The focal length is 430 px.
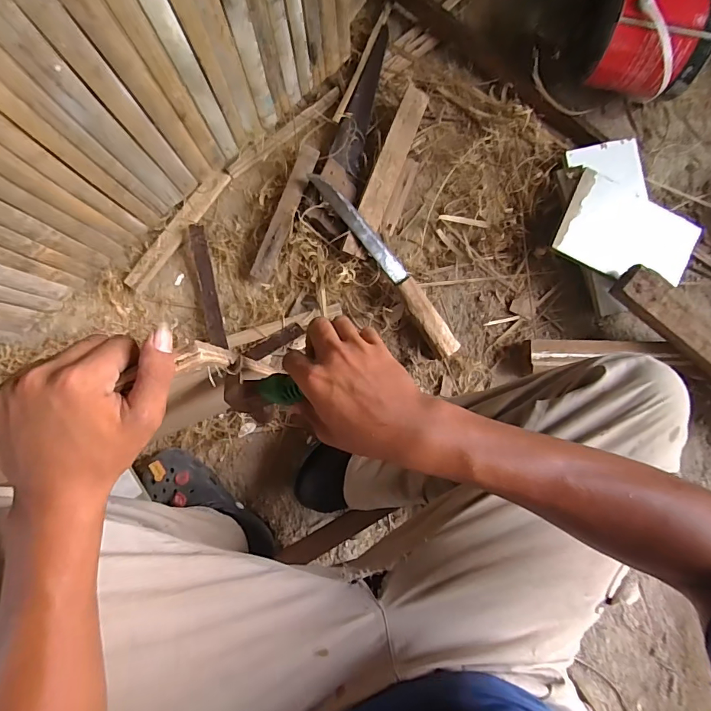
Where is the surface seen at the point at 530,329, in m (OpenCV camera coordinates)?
(0.316, -0.046, 0.764)

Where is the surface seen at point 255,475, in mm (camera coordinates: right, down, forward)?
(-171, 205, 733)

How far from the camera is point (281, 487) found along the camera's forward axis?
73.2cm

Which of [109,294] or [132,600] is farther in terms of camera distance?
[109,294]

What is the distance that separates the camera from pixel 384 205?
0.74 m

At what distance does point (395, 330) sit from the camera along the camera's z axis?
2.475 feet

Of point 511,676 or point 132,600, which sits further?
point 511,676

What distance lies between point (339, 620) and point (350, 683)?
0.168 feet

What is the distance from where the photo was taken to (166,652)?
333 millimetres

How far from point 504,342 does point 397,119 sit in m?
0.43

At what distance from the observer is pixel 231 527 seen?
0.62m

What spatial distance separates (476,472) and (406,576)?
18.0cm

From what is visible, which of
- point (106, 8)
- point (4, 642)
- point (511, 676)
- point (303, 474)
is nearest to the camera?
point (4, 642)

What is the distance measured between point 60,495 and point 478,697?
35.3cm

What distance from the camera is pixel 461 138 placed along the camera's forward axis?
766mm

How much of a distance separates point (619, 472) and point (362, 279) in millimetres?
529

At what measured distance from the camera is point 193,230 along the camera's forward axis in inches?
27.99

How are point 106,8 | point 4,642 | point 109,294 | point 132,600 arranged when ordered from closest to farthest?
point 4,642
point 132,600
point 106,8
point 109,294

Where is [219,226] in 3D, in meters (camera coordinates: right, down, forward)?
(-0.239, -0.226, 0.746)

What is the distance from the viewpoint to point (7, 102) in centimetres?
42.9

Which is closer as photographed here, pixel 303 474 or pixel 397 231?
pixel 303 474

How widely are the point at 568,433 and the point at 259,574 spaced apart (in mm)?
346

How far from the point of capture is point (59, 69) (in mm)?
438
